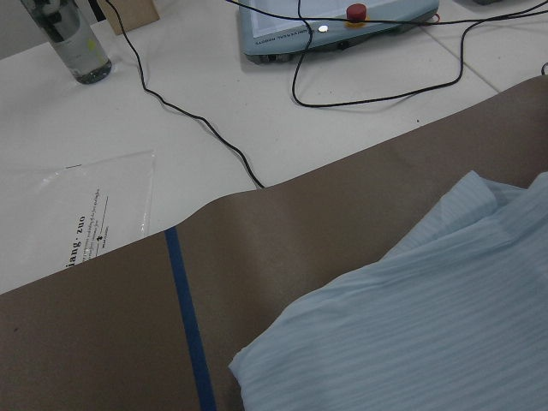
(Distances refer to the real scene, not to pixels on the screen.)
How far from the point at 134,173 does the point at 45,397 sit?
0.32 m

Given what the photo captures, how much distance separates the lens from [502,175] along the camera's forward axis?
11.93 inches

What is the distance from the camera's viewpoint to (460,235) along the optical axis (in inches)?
10.60

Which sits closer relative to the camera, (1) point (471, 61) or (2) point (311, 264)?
(2) point (311, 264)

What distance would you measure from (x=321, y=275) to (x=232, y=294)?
0.215ft

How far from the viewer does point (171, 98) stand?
621mm

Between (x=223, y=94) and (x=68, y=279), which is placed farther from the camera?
(x=223, y=94)

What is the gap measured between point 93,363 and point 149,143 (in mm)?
357

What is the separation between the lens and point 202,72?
0.65 metres

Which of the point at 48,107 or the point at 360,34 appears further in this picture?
the point at 48,107

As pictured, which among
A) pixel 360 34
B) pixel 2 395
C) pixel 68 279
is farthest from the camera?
pixel 360 34

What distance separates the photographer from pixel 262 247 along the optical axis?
0.31m

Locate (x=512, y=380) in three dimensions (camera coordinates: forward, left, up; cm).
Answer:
(22.2, -13.3, -9.7)

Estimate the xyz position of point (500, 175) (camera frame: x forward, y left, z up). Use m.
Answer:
(0.304, -0.173, 0.025)

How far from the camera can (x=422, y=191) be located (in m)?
0.31

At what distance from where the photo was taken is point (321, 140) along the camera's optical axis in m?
0.51

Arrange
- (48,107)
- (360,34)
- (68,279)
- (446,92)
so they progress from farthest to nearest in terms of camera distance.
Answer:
1. (48,107)
2. (360,34)
3. (446,92)
4. (68,279)

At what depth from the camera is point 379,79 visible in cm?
55.3

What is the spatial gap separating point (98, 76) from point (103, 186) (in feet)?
0.87

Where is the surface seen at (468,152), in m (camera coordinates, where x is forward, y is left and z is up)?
(0.320, -0.156, 0.044)

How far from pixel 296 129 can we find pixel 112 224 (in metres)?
0.26

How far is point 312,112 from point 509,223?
1.059 feet

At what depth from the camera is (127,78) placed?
0.68m
